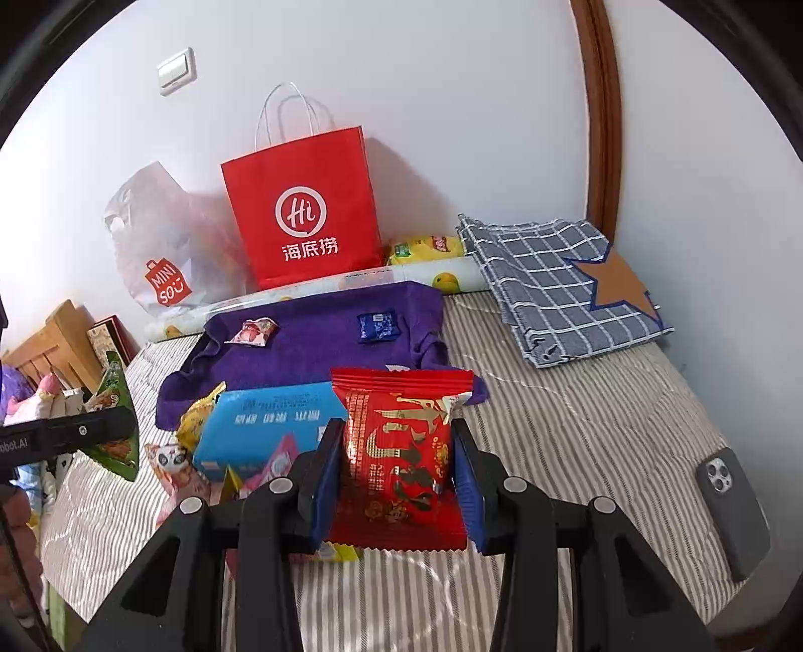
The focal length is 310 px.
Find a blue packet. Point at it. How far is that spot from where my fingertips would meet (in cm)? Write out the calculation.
Where the fingertips would meet: pixel (399, 433), depth ≈ 12.9 cm
Blue packet: pixel (377, 327), depth ≈ 38.9 cm
Ahead = object depth − fingertip depth = 38.9 − 12.9 = 26.0 cm
Right of the fingertips ≈ -2.5 cm
Down from the fingertips ≈ -6.3 cm
Straight-line distance = √(ahead² + right² + down²) = √(26.0² + (-2.5)² + (-6.3)²) = 26.9 cm
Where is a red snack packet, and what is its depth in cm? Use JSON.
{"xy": [397, 501], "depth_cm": 9.5}
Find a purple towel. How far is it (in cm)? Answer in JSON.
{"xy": [316, 338], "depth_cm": 41.6}
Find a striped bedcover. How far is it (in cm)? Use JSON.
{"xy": [617, 426], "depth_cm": 24.5}
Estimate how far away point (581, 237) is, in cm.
44.4
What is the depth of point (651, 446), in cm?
21.6
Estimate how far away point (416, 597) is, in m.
0.163
